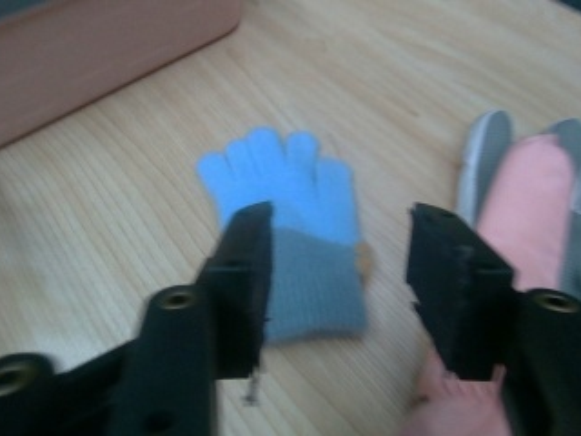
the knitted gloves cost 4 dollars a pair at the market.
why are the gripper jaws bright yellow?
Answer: they aren't yellow, the gripper jaws are black.
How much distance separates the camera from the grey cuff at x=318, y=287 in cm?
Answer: Approximately 18.8 cm
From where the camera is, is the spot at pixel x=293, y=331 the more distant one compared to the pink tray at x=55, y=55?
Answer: No
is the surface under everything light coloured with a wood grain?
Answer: yes, it's a light surface with a wood grain pattern.
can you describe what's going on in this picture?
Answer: a small knitted glove, blue at the fingers and greyish-blue toward the cuff, lies on a light wood-grain surface between two black gripper jaws. a pinkish container sits in the top left corner, and a soft-looking pink and grey item is on the right. the image is a bit blurry.
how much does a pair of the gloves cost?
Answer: 4 dollars
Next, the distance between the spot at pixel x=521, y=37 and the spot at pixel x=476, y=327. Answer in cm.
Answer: Approximately 31.7 cm
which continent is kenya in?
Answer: africa
